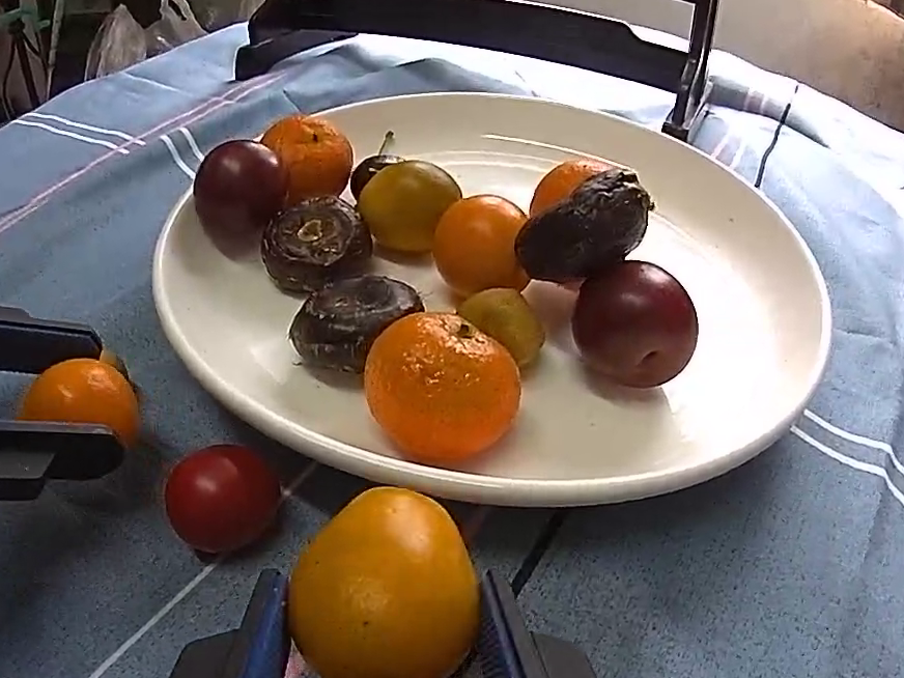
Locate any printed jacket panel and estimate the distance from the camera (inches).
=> I can't find the printed jacket panel in this picture.
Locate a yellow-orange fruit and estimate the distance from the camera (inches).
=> 385,595, 4.2 inches
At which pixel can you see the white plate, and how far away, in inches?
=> 745,260, 9.2 inches
